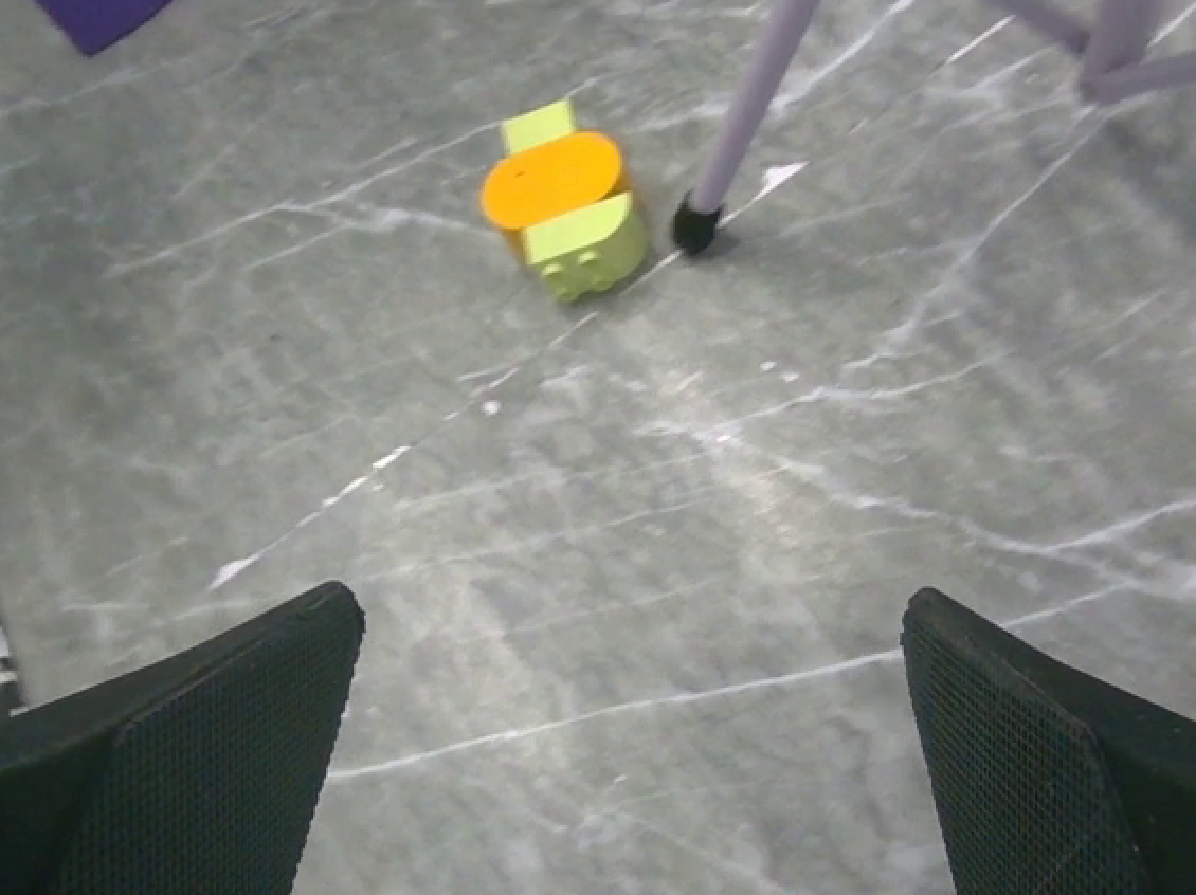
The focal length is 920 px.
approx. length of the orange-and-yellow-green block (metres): 0.08
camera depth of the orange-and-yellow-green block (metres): 0.39
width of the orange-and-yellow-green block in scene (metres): 0.06
